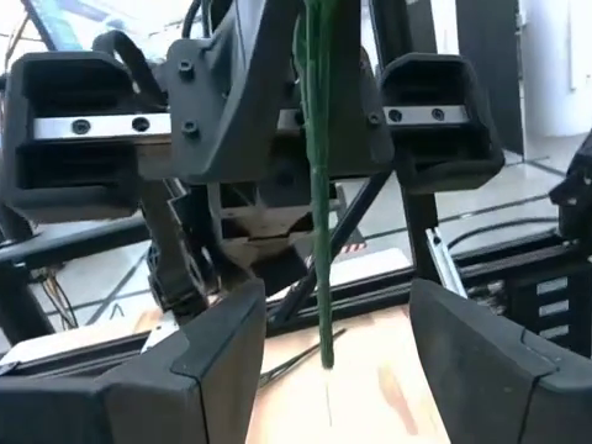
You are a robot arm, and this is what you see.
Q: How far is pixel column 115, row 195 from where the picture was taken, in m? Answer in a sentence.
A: Pixel column 115, row 195 lies at roughly 0.139m from the camera.
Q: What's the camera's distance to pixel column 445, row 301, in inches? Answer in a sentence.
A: Pixel column 445, row 301 has a depth from the camera of 3.5in.
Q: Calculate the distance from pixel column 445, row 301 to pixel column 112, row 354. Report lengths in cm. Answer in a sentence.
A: The real-world distance between pixel column 445, row 301 and pixel column 112, row 354 is approximately 66.1cm.
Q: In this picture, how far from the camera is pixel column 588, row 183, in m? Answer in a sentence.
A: Relative to the camera, pixel column 588, row 183 sits at a depth of 0.535m.
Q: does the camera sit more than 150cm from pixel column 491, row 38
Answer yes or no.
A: Yes
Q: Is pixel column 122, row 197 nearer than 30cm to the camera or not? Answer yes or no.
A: Yes
